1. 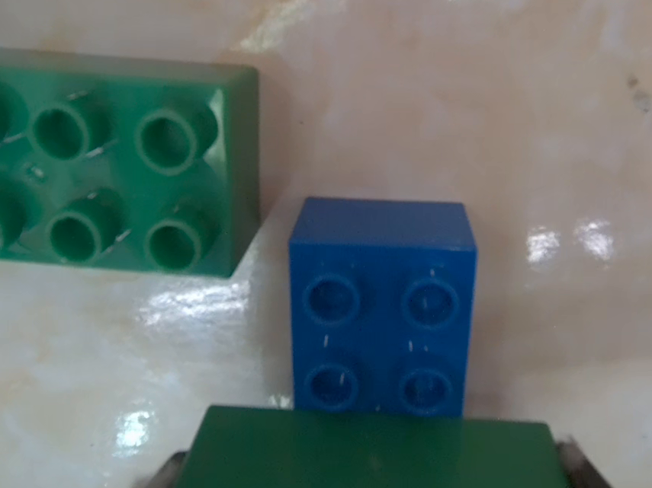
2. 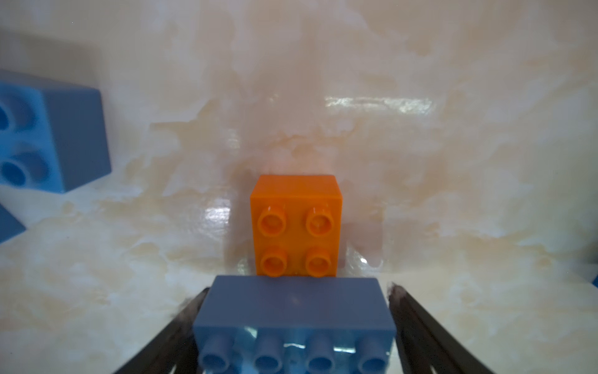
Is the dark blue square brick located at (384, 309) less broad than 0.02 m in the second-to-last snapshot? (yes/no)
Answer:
No.
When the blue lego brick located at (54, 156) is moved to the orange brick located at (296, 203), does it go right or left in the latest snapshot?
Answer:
Right.
